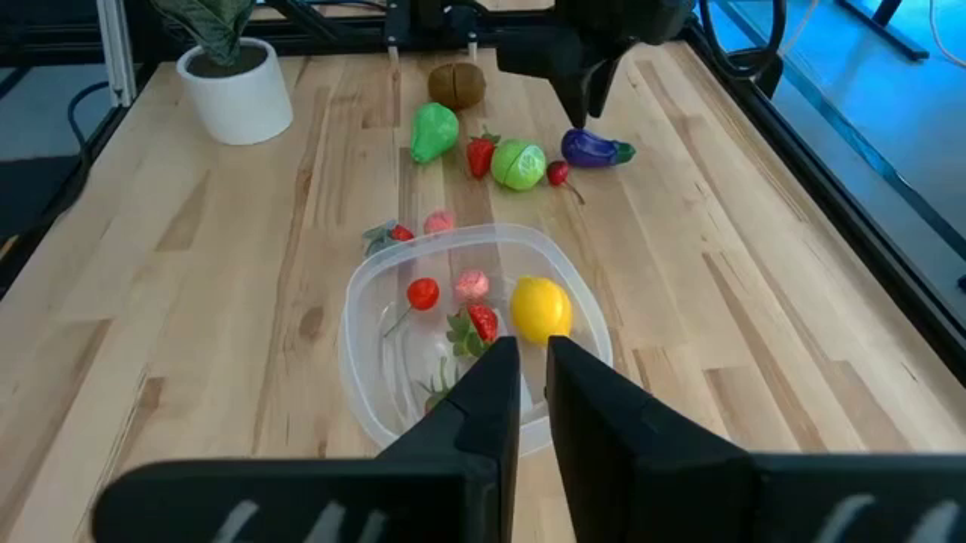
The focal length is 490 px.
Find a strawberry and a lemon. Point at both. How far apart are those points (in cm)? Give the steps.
Strawberry: at (480, 156), depth ≈ 49.0 cm
Lemon: at (542, 306), depth ≈ 35.0 cm
Difference across the image ≈ 14.9 cm
Depth difference = 49.0 − 35.0 = 14.0 cm
Total distance = √(difference across the image² + depth difference²) = √(14.9² + 14.0²) = 20.4 cm
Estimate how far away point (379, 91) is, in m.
0.64
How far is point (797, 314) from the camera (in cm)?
40.3
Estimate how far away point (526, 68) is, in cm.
41.1
